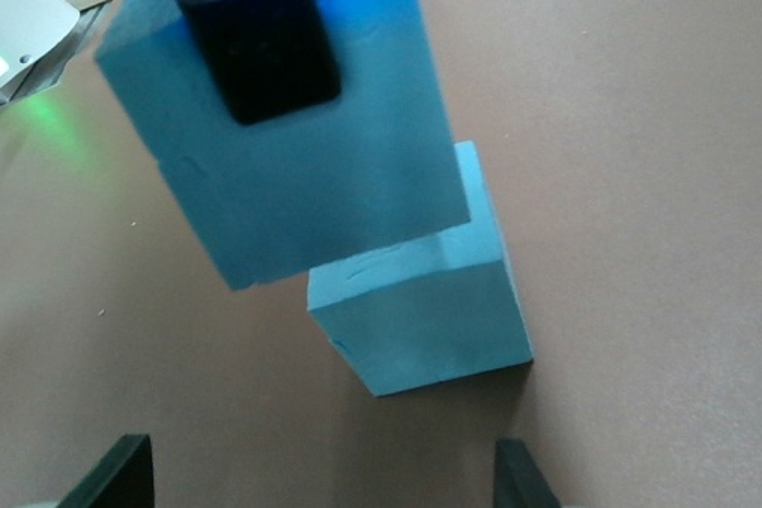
lateral offset of the held block at (x=310, y=179) from the gripper fingers, in meters?
Left by 0.002 m

What vertical jog, in the end effector's frame, puts the fingertips in line with the held block at (x=310, y=179), in meters?
Up by 0.077 m

